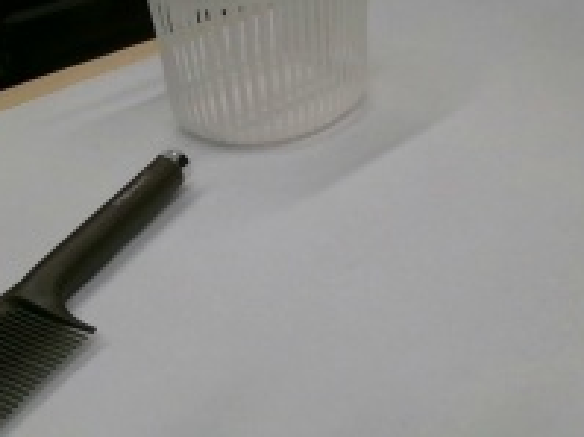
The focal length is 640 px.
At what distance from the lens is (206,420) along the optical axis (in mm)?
200

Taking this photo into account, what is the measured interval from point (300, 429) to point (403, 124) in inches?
8.71

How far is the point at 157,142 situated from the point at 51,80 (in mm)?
225

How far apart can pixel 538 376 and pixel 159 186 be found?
0.599ft

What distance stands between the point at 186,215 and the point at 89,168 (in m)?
0.082

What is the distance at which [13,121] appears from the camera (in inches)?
16.45

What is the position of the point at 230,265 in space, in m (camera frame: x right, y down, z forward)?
(-0.026, 0.020, 0.268)

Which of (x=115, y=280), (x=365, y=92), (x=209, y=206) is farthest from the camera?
(x=365, y=92)

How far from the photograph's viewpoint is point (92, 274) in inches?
10.47

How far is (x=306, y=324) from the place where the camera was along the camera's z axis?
236 millimetres

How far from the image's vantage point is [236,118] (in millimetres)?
348

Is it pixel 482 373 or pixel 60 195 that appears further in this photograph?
pixel 60 195

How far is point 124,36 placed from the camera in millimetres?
1293

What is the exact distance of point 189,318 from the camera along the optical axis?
24.2 centimetres

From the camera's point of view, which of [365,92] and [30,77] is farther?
[30,77]

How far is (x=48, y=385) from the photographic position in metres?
0.215

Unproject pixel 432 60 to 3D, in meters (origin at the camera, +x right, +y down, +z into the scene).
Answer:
(0.098, -0.111, 0.457)

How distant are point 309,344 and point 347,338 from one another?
1.4 centimetres

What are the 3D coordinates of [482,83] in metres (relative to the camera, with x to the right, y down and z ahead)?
(0.122, -0.087, 0.418)

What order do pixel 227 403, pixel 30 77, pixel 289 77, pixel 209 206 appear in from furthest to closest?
pixel 30 77
pixel 289 77
pixel 209 206
pixel 227 403

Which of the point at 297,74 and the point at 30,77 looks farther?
the point at 30,77

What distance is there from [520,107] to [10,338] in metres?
0.307

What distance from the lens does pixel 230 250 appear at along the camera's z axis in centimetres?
27.7
